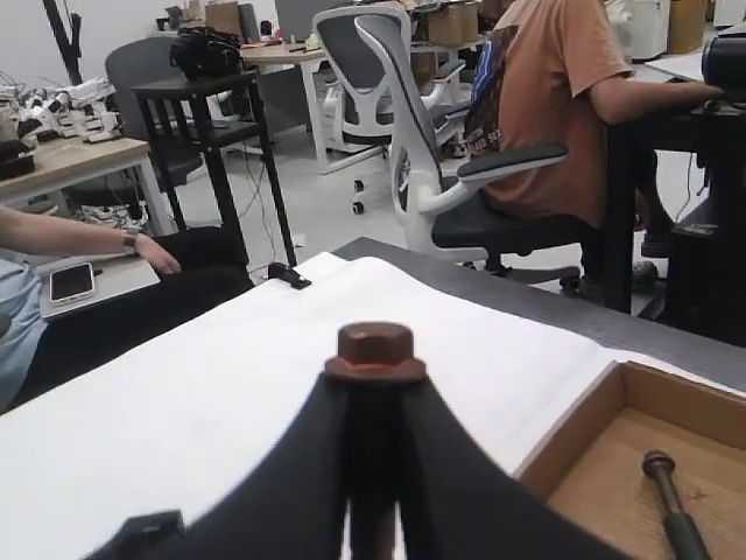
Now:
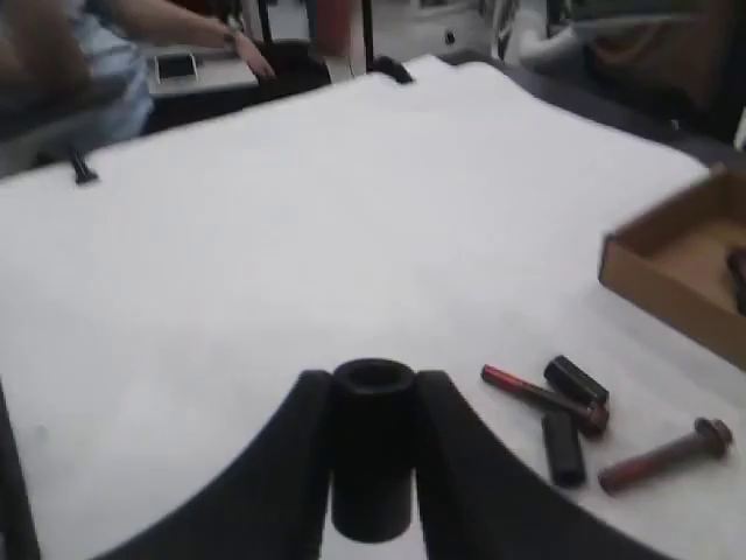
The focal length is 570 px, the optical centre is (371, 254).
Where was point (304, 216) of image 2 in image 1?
[189, 496]
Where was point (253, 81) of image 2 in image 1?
[155, 282]
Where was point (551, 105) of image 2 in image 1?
[446, 293]
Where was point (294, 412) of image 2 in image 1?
on the gripper
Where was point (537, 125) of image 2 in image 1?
[435, 320]
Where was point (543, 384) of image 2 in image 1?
out of view
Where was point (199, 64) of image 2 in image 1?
[98, 274]
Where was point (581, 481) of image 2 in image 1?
out of view
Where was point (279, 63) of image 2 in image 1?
[185, 255]
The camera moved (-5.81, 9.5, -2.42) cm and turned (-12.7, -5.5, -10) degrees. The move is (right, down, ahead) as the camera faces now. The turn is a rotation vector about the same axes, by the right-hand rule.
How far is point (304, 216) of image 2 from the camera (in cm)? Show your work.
In image 1: (189, 496)
Lens distortion: small
Corrected for the turn = (189, 496) rotated by (12.7, 5.5, 10) degrees = (231, 327)
Disparity in y = 327 - 216 = 111 px
Pixels from centre = 327 - 254 = 73 px
Depth = (focal length * move down - pixels from centre * move ahead) / disparity = (570 * 9.5 - 73 * (-2.42)) / 111 = (5415 - (-176.66)) / 111 = 5591.66 / 111 = 50.4 cm
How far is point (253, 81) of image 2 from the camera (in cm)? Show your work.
In image 1: (155, 282)
Lens distortion: small
Corrected for the turn = (155, 282) rotated by (12.7, 5.5, 10) degrees = (221, 123)
Disparity in y = 123 - 81 = 42 px
Pixels from centre = 123 - 254 = -131 px
Depth = (focal length * move down - pixels from centre * move ahead) / disparity = (570 * 9.5 - (-131) * (-2.42)) / 42 = (5415 - 317.02) / 42 = 5097.98 / 42 = 121.4 cm
